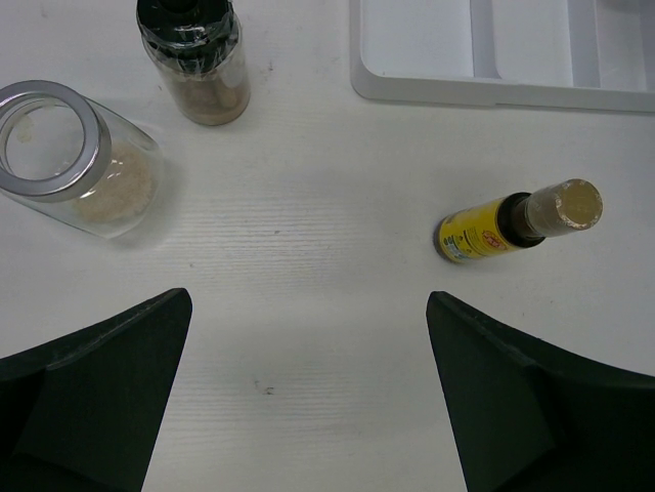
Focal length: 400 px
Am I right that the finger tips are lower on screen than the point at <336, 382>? No.
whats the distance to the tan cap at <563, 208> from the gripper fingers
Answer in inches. The fingertips are 5.8 inches from the tan cap at <563, 208>.
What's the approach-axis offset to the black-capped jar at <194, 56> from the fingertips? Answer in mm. 161 millimetres along the approach axis.
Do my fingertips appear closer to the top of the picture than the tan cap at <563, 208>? No.
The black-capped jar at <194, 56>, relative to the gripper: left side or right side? Going by the photo, left.
